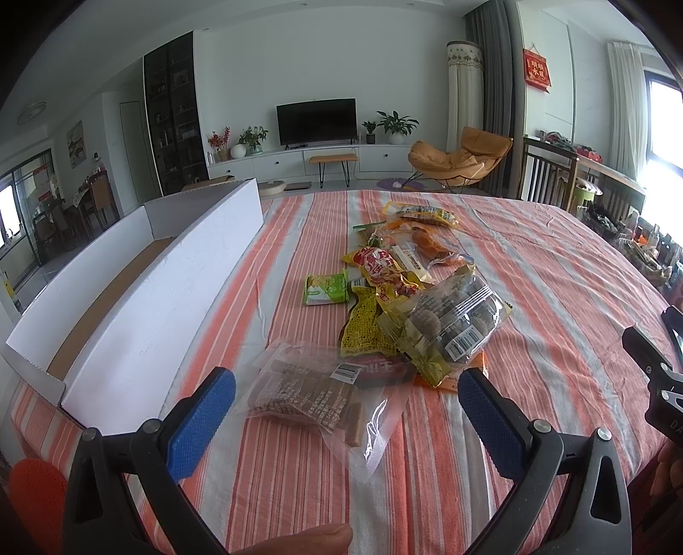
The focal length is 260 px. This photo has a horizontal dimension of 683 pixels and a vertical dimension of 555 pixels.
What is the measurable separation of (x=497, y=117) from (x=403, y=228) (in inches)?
99.25

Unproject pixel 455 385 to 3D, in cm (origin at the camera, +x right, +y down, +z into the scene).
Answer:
(9.7, 7.9, 20.4)

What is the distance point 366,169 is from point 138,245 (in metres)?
2.546

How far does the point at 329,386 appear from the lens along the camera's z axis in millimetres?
190

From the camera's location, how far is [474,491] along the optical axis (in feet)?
0.431

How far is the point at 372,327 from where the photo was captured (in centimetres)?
25.0

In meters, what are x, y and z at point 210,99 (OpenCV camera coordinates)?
(-1.554, -2.262, 2.145)

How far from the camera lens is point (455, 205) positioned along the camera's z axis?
555 millimetres

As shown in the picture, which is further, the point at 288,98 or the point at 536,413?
the point at 288,98

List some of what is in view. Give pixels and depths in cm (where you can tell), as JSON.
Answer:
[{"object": "small green packet", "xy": [327, 289], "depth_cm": 31.5}, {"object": "yellow packet", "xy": [363, 329], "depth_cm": 25.0}, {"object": "yellow bag", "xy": [423, 211], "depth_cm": 46.6}, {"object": "long white cardboard box", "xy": [162, 290], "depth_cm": 21.2}, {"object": "clear bag", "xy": [431, 246]}, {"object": "striped tablecloth", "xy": [534, 273], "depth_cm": 33.4}]

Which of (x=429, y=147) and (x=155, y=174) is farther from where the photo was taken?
(x=155, y=174)

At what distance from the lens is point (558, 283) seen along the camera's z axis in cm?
31.1

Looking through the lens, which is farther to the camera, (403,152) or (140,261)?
(403,152)

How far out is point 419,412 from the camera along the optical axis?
19.2 cm

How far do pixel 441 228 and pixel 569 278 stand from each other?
257 millimetres

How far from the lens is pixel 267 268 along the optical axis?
0.379m

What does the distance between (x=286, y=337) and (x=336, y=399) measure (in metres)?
0.108

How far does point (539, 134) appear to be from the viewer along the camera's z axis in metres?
1.609
